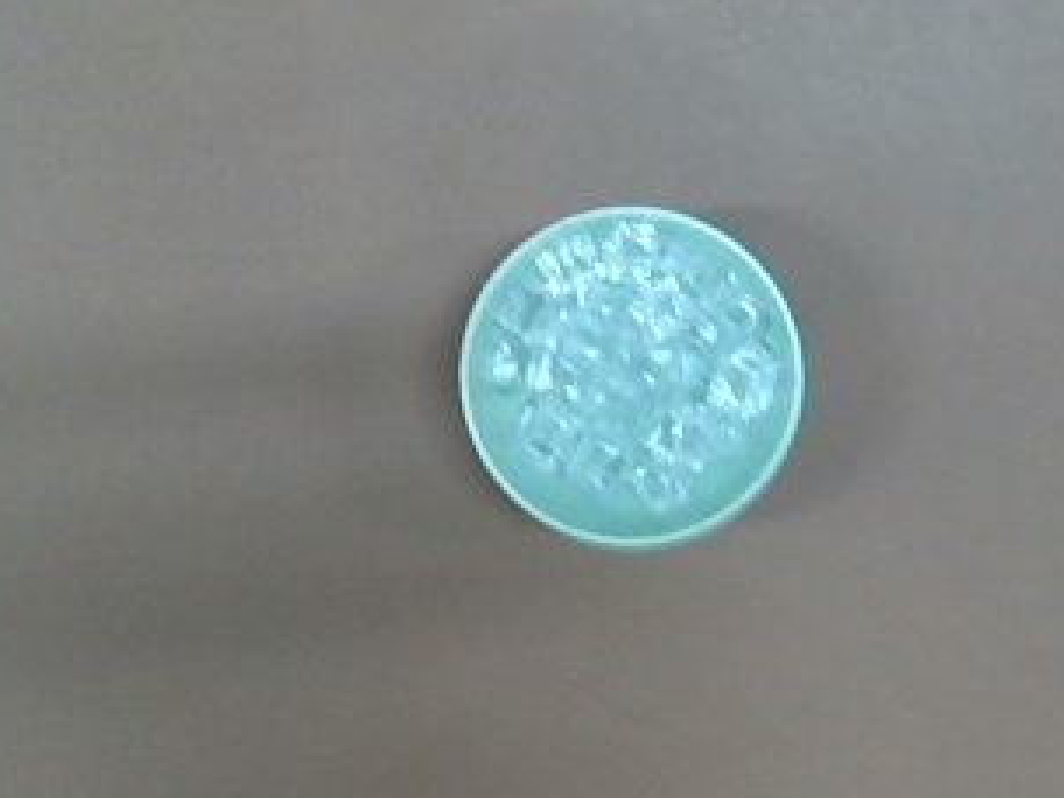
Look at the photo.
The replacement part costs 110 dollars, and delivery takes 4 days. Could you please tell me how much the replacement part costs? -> 110 dollars
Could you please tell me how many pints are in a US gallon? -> There are 8 pints in a US gallon.
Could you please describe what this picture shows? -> A round teal bowl-like container holding clear, shiny pieces sits on a plain brownish-grey surface.
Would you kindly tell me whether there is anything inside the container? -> Yes, there is.
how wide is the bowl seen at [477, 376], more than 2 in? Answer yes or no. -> yes
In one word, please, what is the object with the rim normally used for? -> Holding
